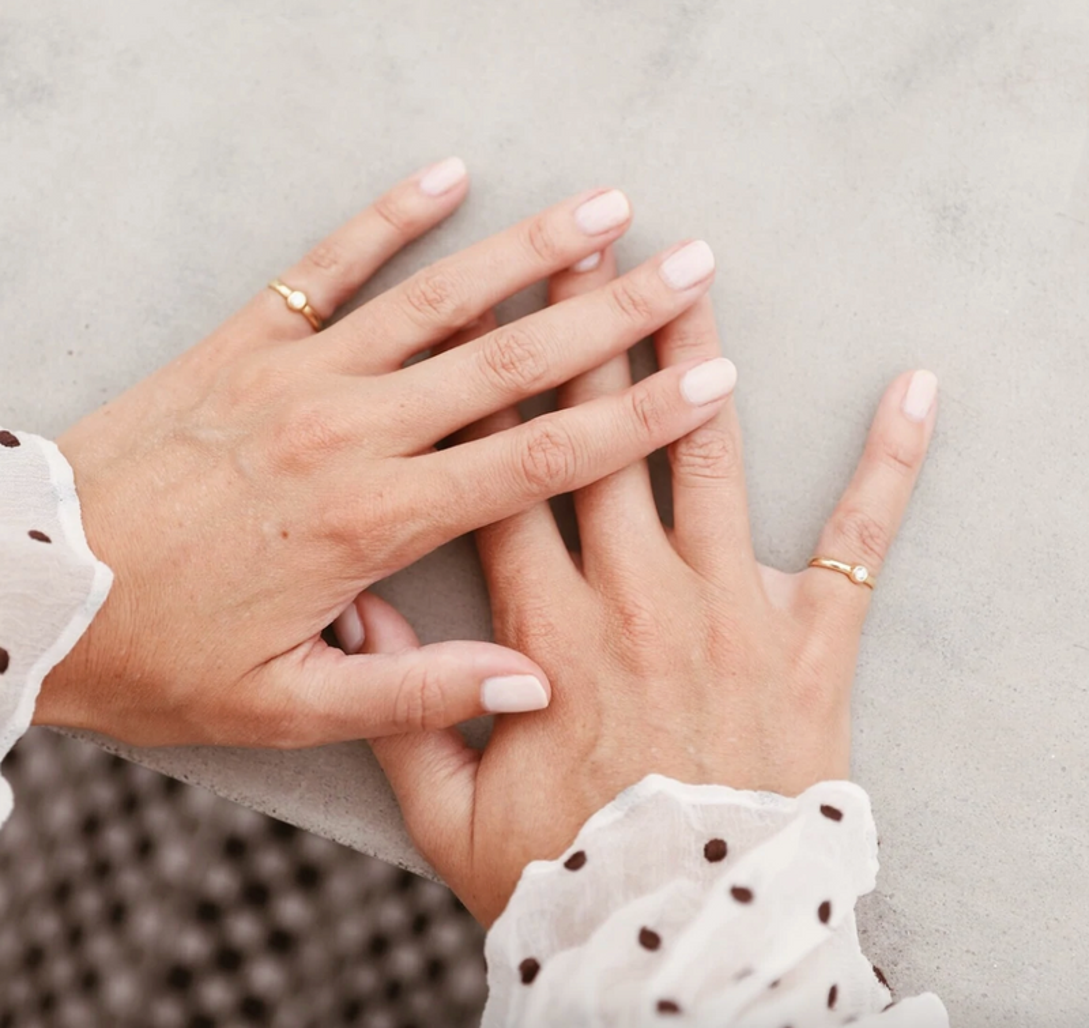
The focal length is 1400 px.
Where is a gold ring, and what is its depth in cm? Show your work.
Position in the image: (846, 569)
Opposite edges: (811, 560), (873, 579)
Size in the image = sqrt((873 - 811)^2 + (579 - 560)^2) = 65 px
True size ≈ 1.5 cm
Distance from the camera = focal length * true size / size in the image = 1400 * 1.5 / 65 = 32.3 cm
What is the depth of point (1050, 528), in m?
0.34
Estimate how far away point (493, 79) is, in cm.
35.1
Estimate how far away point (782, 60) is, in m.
0.35
